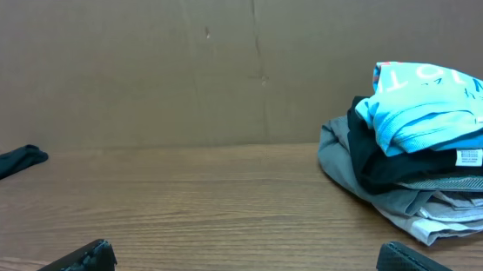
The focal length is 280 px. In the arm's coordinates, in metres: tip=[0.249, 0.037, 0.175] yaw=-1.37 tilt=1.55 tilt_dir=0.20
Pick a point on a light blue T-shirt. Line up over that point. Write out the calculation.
Light blue T-shirt: at (434, 109)
Where the gripper would land: below the image
Error right in the image ≈ 0.211 m
Error up in the image ≈ 0.244 m
Image right, in the arm's axes = (cos(yaw), sin(yaw)) = (cos(-1.37), sin(-1.37)) = (0.199, -0.980)
Image up, in the arm's axes = (-sin(yaw), cos(yaw)) = (0.980, 0.199)
Move = error right · image right + error up · image up = 0.211 · (0.199, -0.980) + 0.244 · (0.980, 0.199) = (0.281, -0.158) m
Goal = tip + move = (0.249, 0.037) + (0.281, -0.158) = (0.530, -0.121) m
Distance to move = √(0.281² + (-0.158)²) = 0.322 m
Lined up already (within 0.02 m)? 0.322 ≥ 0.02, so no
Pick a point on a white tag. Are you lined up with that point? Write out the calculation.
White tag: at (469, 156)
Where the gripper would land: below the image
Error right in the image ≈ 0.229 m
Error up in the image ≈ 0.199 m
Image right, in the arm's axes = (cos(yaw), sin(yaw)) = (cos(-1.37), sin(-1.37)) = (0.199, -0.980)
Image up, in the arm's axes = (-sin(yaw), cos(yaw)) = (0.980, 0.199)
Move = error right · image right + error up · image up = 0.229 · (0.199, -0.980) + 0.199 · (0.980, 0.199) = (0.241, -0.185) m
Goal = tip + move = (0.249, 0.037) + (0.241, -0.185) = (0.490, -0.148) m
Distance to move = √(0.241² + (-0.185)²) = 0.304 m
Lined up (within 0.02 m)? 0.304 ≥ 0.02, so no
